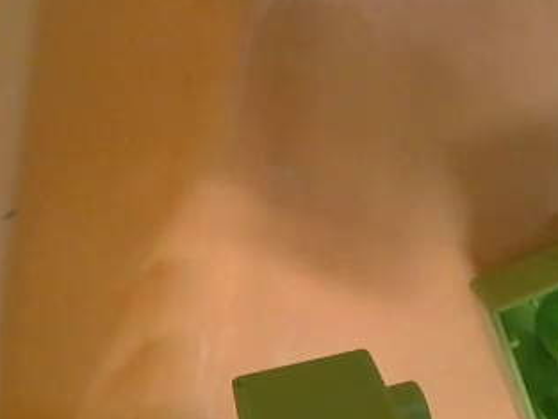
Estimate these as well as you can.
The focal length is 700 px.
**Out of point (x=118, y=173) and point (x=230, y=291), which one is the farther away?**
I think point (x=230, y=291).

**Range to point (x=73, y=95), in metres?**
0.084 m or so.

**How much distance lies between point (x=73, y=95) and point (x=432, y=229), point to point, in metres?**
0.074 m or so.

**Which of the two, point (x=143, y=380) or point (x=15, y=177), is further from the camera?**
The more distant is point (x=143, y=380).

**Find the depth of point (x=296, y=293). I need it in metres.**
About 0.136 m.

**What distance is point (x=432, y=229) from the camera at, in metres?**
I'd say 0.133 m.

